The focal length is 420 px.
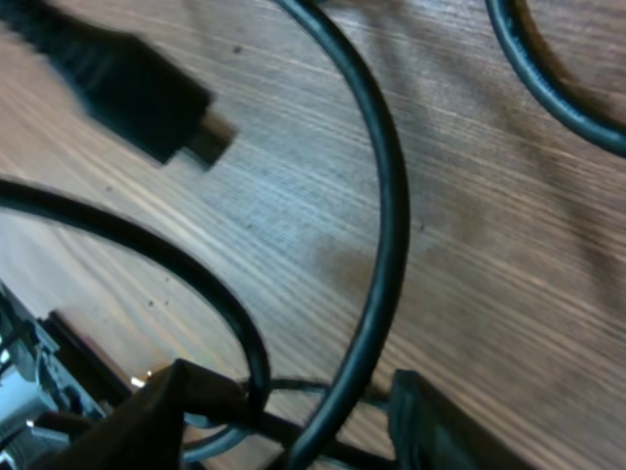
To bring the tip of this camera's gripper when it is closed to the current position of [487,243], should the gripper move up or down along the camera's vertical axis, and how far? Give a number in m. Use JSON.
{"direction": "up", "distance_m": 0.032}

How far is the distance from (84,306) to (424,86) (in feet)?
1.10

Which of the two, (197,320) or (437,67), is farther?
(197,320)

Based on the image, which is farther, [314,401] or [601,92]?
[314,401]

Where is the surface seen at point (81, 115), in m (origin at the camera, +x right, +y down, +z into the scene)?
(-0.131, -0.068, 0.232)

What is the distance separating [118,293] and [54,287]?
13.2 cm

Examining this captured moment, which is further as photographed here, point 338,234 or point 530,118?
point 338,234

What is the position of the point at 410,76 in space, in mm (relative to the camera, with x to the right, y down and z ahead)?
(27, -44, 117)

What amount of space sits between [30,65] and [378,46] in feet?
0.78

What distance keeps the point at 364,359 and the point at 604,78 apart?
0.08 metres

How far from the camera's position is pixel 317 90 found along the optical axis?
0.14 metres

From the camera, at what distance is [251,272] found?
192 mm

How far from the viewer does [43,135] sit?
0.895ft

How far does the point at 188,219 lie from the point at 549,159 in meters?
0.16

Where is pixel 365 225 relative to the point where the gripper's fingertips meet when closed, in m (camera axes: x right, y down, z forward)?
(0.022, -0.038, 0.050)

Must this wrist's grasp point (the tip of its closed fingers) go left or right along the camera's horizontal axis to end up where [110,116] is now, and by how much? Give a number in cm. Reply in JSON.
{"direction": "left", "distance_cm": 4.0}

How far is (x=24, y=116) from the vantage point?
281mm

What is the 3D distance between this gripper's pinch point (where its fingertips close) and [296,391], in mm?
116

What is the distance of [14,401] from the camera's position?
7.959 ft

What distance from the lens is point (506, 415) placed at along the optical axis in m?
0.14

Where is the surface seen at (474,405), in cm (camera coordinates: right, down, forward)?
(5.4, 5.8, 14.5)

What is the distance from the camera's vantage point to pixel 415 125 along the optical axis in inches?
4.79

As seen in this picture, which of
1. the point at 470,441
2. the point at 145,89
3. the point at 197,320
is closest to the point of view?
the point at 470,441

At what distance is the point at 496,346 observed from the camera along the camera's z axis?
0.13m

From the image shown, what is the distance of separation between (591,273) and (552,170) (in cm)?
2.8

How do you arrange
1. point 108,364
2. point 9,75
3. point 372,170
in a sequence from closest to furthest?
point 372,170, point 9,75, point 108,364

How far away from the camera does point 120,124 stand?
0.09 metres
